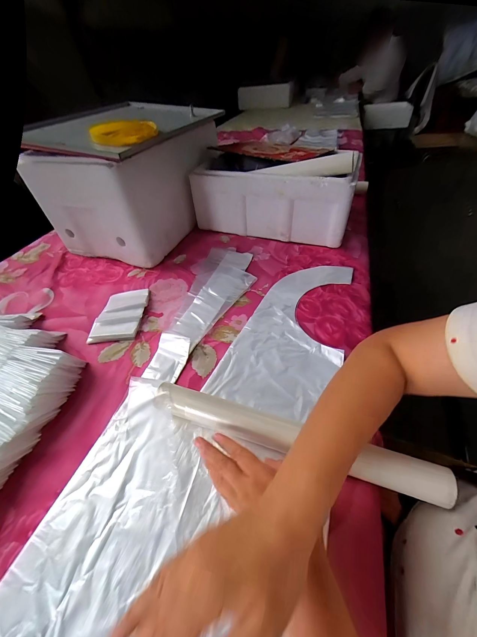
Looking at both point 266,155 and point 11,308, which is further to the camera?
point 266,155

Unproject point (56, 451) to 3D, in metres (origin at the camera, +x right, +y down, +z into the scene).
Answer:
(-0.248, 0.180, 0.349)

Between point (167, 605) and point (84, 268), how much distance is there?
0.655 metres

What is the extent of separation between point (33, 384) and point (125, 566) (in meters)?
0.254

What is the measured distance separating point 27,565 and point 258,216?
681 mm

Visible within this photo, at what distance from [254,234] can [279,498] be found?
0.600m

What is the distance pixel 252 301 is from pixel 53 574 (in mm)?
453

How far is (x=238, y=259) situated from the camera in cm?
61.5

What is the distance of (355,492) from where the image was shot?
0.988 feet

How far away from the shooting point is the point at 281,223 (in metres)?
0.625

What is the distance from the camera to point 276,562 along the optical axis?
168mm

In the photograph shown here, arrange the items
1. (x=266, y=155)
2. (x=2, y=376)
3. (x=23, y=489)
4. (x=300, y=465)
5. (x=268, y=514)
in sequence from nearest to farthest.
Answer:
(x=268, y=514) → (x=300, y=465) → (x=23, y=489) → (x=2, y=376) → (x=266, y=155)

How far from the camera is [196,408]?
0.351 meters

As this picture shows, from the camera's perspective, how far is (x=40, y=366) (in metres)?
0.379

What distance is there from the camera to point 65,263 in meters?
0.654

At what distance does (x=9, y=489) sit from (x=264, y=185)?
66.4 cm

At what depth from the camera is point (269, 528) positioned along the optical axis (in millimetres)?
181

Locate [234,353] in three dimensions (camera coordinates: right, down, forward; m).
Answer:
(-0.007, 0.060, 0.439)

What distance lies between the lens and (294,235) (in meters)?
0.640

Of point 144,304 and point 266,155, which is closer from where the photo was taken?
point 144,304

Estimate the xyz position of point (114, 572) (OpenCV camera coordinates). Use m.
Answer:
(-0.127, 0.260, 0.263)

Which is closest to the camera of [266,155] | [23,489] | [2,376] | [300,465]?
[300,465]
